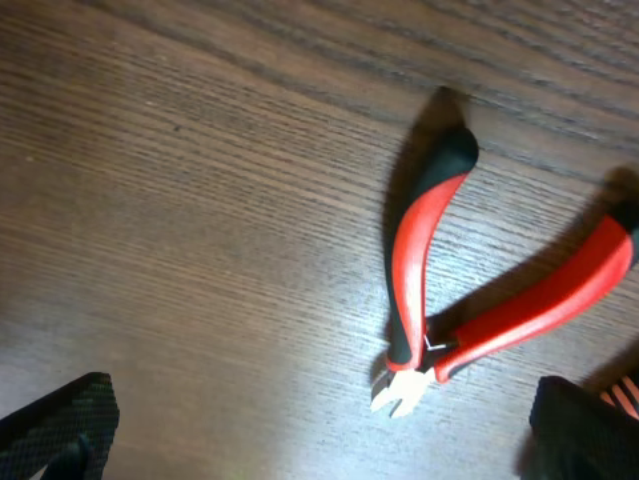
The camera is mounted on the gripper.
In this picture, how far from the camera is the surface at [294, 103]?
0.110 m.

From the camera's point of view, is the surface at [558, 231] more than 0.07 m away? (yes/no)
Yes.

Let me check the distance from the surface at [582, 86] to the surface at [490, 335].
0.075 m.

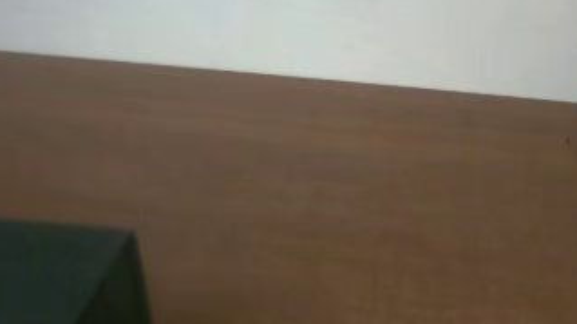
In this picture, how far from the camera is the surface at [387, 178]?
0.469 m.

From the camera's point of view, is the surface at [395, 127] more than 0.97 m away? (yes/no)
No.

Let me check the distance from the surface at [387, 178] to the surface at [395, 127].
0.092 m.

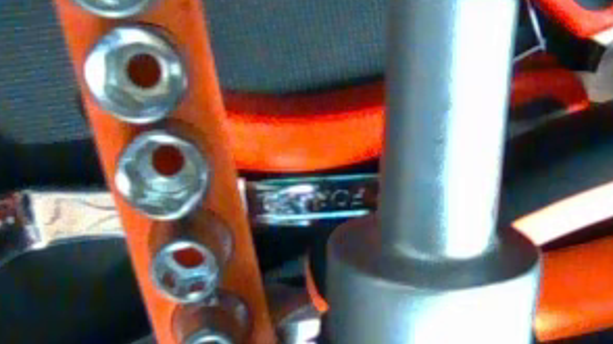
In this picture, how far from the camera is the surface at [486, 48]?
0.062 m.

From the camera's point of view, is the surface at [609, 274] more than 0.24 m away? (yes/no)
No.

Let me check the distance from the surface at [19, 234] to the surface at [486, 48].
0.092 m.

